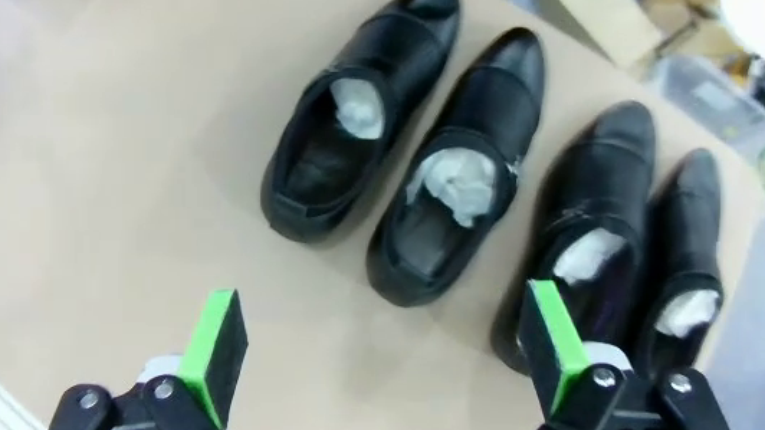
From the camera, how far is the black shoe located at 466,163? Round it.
The black shoe located at 466,163 sits about 15in away.
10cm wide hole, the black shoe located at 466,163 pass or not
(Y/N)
Y
